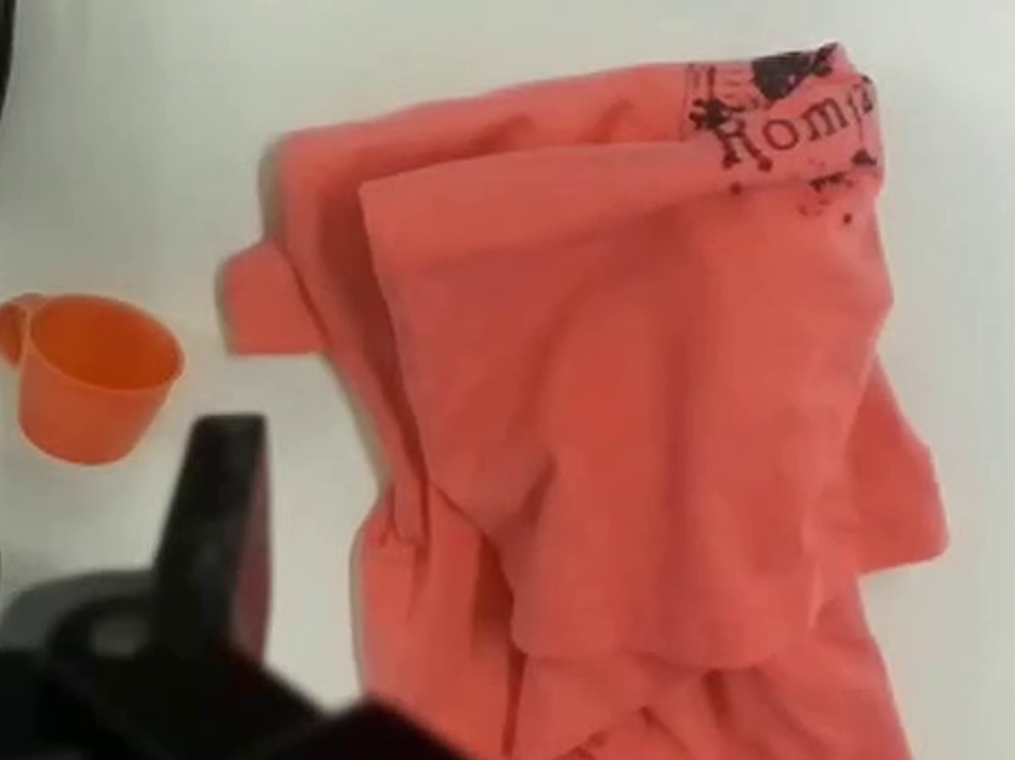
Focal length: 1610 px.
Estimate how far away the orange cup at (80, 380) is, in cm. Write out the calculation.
Physical size ~ 5.7 cm
Opposite edges: (20, 380), (174, 380)
Size in the image = 174 - 20 = 154 px
Distance = focal length * physical size / size in the image = 1610 * 5.7 / 154 = 59.6 cm
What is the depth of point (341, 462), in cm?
62.3
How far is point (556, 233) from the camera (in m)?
0.525
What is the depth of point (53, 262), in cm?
60.4
